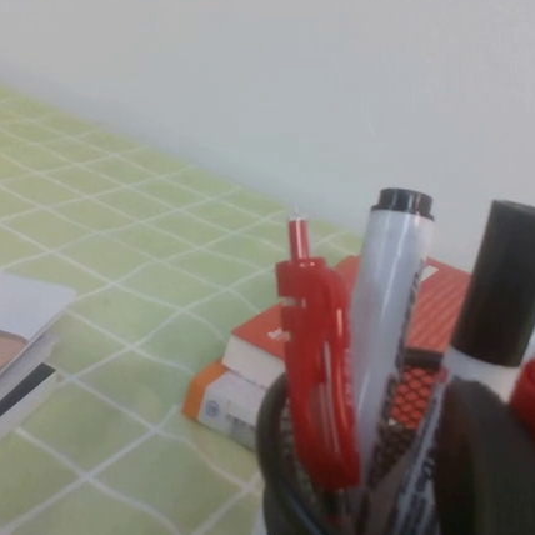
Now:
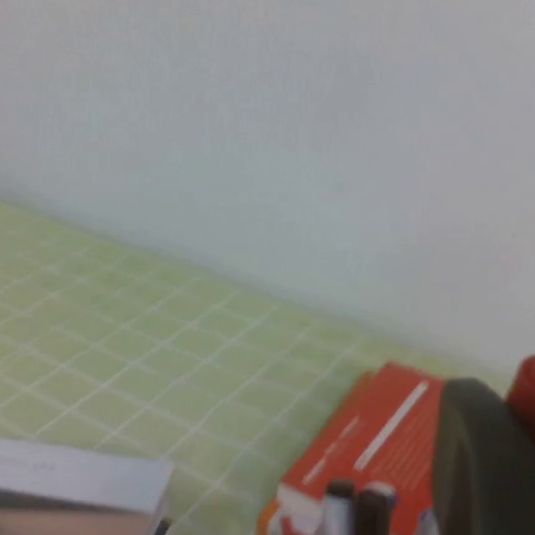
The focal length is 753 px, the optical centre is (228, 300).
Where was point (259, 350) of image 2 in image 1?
[212, 223]
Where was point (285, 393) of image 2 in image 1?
[242, 266]
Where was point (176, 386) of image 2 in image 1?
[96, 239]
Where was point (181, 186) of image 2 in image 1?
[141, 24]
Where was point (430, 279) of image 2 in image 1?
[448, 158]
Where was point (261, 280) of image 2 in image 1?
[224, 161]
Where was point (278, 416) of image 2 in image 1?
[230, 288]
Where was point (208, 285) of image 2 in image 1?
[155, 158]
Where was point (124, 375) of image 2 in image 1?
[26, 217]
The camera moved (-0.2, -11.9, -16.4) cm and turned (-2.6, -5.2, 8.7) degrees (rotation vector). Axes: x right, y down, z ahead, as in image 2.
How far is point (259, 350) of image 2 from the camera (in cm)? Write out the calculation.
In image 1: (212, 223)
Lens distortion: small
Corrected for the turn = (212, 223) rotated by (2.6, 5.2, -8.7) degrees = (266, 186)
Disparity in y = 186 - 350 = -164 px
Pixels from centre = 186 - 300 = -114 px
Depth = (focal length * move down - pixels from centre * move ahead) / disparity = (753 * (-11.9) - (-114) * (-16.4)) / (-164) = (-8960.7 - 1869.6) / (-164) = -10830.3 / (-164) = 66.0 cm
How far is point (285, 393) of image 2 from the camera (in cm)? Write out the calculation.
In image 1: (242, 266)
Lens distortion: small
Corrected for the turn = (242, 266) rotated by (2.6, 5.2, -8.7) degrees = (303, 225)
Disparity in y = 225 - 393 = -168 px
Pixels from centre = 225 - 300 = -75 px
Depth = (focal length * move down - pixels from centre * move ahead) / disparity = (753 * (-11.9) - (-75) * (-16.4)) / (-168) = (-8960.7 - 1230) / (-168) = -10190.7 / (-168) = 60.7 cm
